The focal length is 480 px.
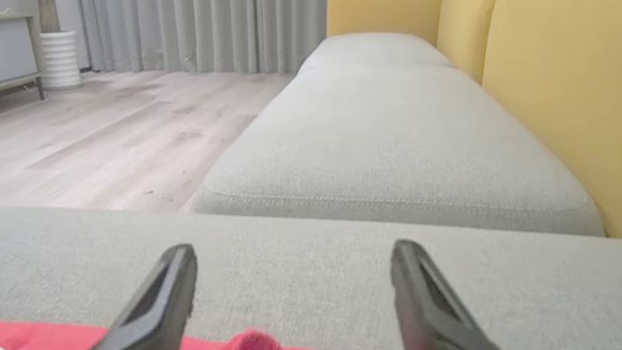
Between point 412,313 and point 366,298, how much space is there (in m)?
0.251

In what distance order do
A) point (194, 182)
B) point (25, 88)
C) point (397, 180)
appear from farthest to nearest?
point (25, 88), point (194, 182), point (397, 180)

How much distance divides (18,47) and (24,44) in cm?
7.6

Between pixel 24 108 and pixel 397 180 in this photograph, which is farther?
pixel 24 108

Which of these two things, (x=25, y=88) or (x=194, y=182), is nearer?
(x=194, y=182)

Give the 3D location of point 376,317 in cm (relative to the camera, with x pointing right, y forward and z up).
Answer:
(4.3, 31.0, -9.3)

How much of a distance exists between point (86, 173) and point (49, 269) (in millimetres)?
1481

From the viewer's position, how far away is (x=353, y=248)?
406mm

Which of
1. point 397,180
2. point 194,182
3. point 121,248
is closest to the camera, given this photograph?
point 121,248

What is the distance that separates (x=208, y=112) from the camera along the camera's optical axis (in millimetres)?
2622

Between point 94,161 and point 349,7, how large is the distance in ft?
5.534

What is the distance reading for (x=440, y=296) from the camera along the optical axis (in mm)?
90

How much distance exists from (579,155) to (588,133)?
35 mm

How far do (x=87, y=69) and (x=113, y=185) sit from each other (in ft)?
9.649

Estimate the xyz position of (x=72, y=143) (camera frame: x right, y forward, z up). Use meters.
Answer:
(-1.034, 2.057, 0.137)

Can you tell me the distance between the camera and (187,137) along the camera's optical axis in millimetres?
2134

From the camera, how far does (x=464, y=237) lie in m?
0.443

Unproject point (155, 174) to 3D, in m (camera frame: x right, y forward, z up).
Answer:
(-0.553, 1.689, 0.003)

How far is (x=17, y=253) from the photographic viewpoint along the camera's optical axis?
1.287 ft

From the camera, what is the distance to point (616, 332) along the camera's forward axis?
0.305 meters

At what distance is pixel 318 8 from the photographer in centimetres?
370.8

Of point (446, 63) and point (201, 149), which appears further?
point (201, 149)

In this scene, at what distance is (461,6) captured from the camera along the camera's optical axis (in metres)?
1.952
